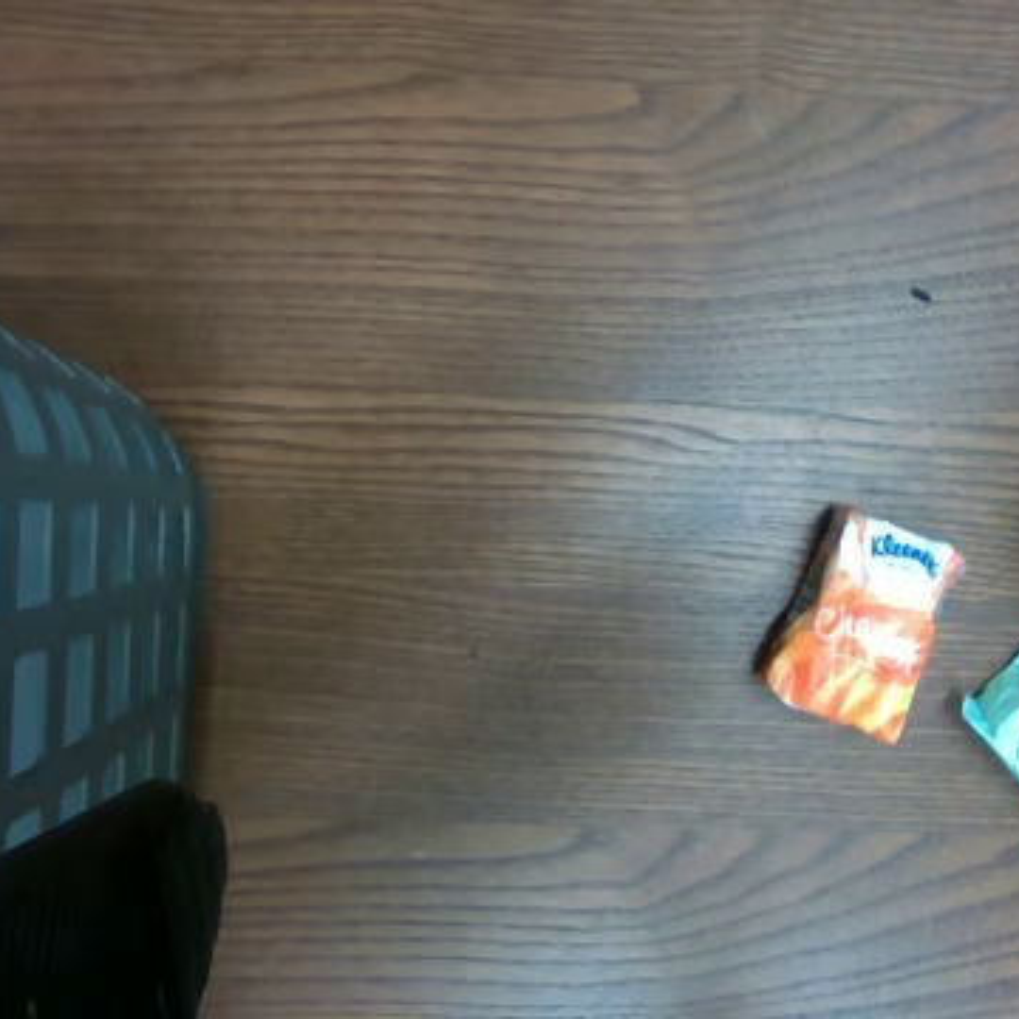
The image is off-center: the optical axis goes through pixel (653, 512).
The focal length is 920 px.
With axes x right, y down, z forward, give the vector in centimetres that goes from the camera to the orange tissue pack.

7.1, 4.6, 32.6

